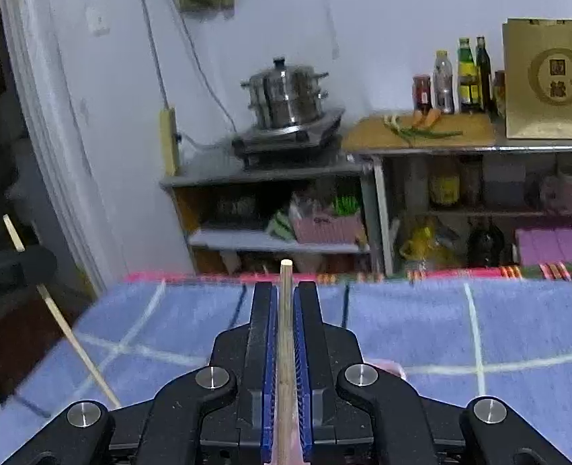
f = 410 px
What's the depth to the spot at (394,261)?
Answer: 133 cm
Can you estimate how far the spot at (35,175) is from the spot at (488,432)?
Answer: 201 cm
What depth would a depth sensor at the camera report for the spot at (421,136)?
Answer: 111 cm
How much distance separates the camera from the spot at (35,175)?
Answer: 165 cm
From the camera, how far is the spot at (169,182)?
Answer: 138 cm
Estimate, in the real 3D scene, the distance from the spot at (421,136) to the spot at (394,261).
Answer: 43 cm
